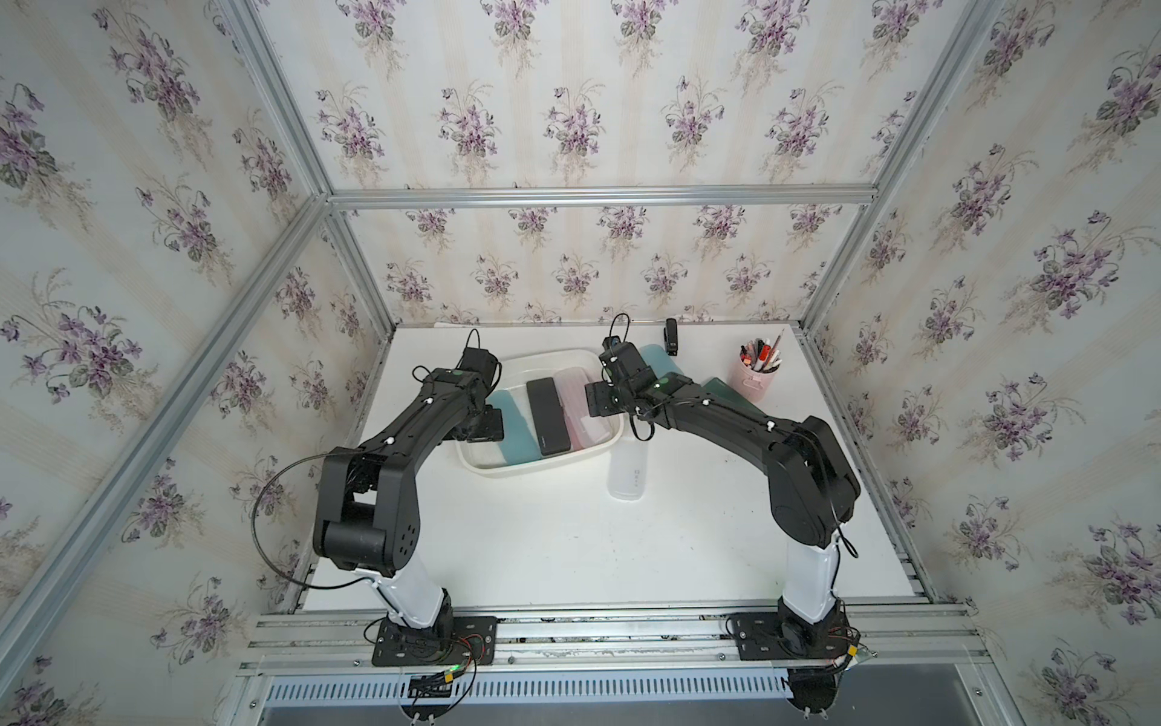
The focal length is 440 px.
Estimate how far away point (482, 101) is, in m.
0.847
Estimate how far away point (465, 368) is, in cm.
74.5
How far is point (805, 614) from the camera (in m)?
0.630
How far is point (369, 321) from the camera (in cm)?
119.0
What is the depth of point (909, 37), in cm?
77.5
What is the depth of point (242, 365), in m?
0.749
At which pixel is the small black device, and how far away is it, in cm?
(671, 333), 118.4 cm
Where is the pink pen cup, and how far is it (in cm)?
(759, 360), 101.1 cm
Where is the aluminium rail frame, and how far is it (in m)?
(916, 665), 0.761 m
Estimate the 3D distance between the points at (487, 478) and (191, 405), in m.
0.497
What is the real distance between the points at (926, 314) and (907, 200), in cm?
25.6
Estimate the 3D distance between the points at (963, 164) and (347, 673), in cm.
136.4
